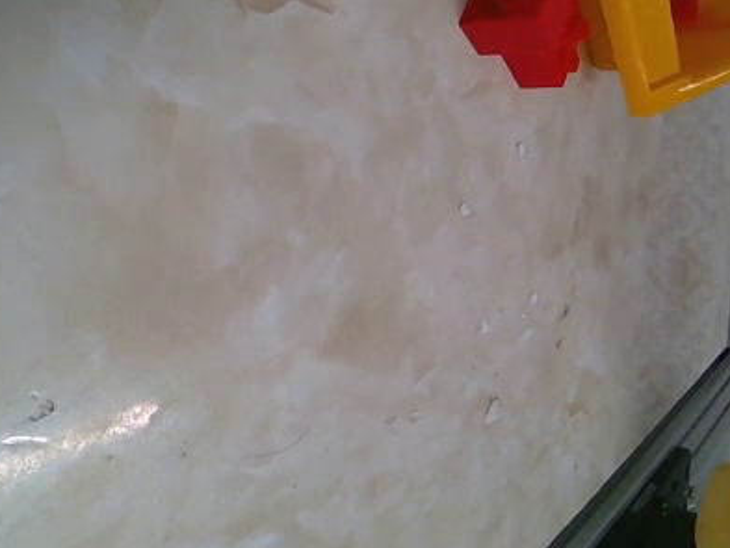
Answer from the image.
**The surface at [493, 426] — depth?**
That's 33.5 centimetres.

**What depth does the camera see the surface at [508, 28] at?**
Estimated at 26.0 centimetres.

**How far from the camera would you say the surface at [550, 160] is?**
About 34.6 centimetres from the camera.

